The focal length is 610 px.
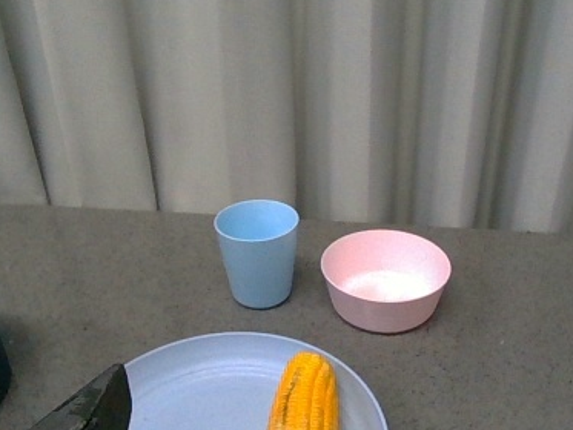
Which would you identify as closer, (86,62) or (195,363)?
(195,363)

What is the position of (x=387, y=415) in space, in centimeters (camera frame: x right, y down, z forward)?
(7.6, 15.0, 44.9)

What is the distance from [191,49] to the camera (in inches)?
25.95

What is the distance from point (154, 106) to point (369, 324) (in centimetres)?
36.1

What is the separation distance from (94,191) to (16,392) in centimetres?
31.6

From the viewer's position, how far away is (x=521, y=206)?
2.291ft

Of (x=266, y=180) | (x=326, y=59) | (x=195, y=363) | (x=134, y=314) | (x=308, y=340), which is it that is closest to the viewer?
(x=195, y=363)

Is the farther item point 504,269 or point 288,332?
point 504,269

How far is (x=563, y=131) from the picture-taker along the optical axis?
0.64 m

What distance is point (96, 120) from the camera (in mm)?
710

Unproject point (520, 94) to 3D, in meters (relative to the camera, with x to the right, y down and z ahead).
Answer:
(0.255, -0.131, 0.659)

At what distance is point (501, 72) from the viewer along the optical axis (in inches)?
25.34

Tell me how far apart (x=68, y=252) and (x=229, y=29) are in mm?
296

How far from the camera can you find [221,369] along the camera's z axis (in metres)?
0.49

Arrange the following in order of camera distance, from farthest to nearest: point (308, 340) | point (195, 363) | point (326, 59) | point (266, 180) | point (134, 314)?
1. point (266, 180)
2. point (326, 59)
3. point (134, 314)
4. point (308, 340)
5. point (195, 363)

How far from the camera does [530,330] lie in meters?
0.53

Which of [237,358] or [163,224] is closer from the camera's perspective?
[237,358]

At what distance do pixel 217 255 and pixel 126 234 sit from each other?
0.393ft

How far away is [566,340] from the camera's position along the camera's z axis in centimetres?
51.6

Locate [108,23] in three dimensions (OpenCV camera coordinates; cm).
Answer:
(-18.6, -20.0, 65.8)

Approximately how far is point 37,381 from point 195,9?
385 millimetres

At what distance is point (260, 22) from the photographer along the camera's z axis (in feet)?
2.07

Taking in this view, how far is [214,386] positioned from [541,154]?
435 millimetres
